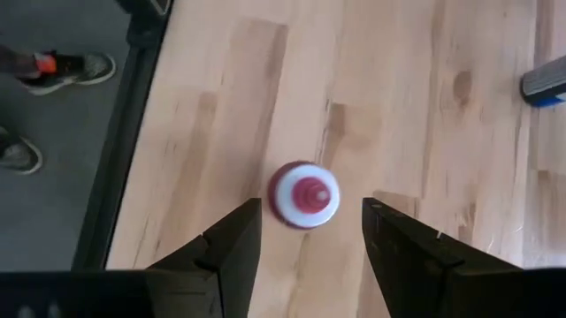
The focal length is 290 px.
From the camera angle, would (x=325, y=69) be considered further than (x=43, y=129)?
No

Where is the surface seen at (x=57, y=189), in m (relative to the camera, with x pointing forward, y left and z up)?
(0.932, 0.754, -0.097)

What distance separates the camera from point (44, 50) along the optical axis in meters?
0.982

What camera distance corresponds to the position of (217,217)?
0.692 feet

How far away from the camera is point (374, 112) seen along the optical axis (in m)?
0.234

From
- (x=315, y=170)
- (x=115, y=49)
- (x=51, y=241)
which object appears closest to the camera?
(x=315, y=170)

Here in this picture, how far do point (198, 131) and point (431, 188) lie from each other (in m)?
0.190

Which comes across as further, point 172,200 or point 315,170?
point 172,200

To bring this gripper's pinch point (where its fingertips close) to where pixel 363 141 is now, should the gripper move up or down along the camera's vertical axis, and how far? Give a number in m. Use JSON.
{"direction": "up", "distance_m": 0.033}

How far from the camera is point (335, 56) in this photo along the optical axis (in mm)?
237

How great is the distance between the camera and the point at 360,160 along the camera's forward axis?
22.8 cm

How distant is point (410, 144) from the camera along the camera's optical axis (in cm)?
23.4

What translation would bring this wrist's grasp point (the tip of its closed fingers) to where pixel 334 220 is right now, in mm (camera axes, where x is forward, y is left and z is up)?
(111, -26, -28)

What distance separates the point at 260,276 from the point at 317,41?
7.54 inches

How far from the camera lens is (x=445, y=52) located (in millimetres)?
249

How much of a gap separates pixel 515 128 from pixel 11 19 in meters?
1.440

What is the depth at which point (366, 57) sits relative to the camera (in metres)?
0.240

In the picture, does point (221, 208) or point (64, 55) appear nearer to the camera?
point (221, 208)

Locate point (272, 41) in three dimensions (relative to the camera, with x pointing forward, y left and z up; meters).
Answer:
(0.233, 0.011, 0.096)

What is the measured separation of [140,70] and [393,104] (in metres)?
0.203

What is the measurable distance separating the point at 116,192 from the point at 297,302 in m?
0.155

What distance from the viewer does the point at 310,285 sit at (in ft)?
0.698

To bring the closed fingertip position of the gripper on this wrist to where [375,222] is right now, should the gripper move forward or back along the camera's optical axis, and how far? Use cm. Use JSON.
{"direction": "back", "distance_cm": 1.8}

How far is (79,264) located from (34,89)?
1.063 m

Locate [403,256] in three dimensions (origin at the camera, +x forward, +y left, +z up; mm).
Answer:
(75, -31, -25)

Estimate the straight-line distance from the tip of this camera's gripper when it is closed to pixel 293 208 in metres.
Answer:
0.012

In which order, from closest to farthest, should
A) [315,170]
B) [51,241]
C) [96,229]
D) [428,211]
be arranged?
[315,170], [96,229], [428,211], [51,241]
